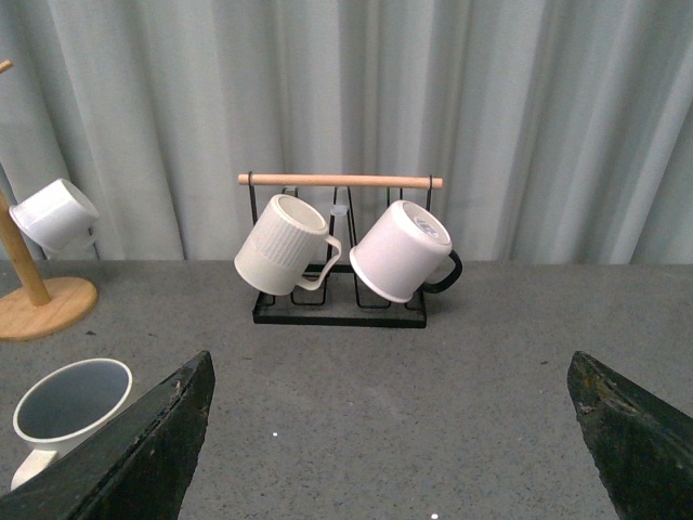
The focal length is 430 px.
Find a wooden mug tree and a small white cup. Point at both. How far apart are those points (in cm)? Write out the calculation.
Wooden mug tree: pixel (44, 308), depth ~ 57.5 cm
Small white cup: pixel (289, 232), depth ~ 47.5 cm
Difference across the image ~ 35.6 cm
Depth difference = 57.5 - 47.5 = 10.0 cm
Distance = sqrt(difference across the image**2 + depth difference**2) = sqrt(35.6**2 + 10.0**2) = 37.0 cm
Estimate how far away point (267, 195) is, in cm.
57.6
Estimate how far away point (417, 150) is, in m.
0.62
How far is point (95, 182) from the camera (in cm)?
64.4
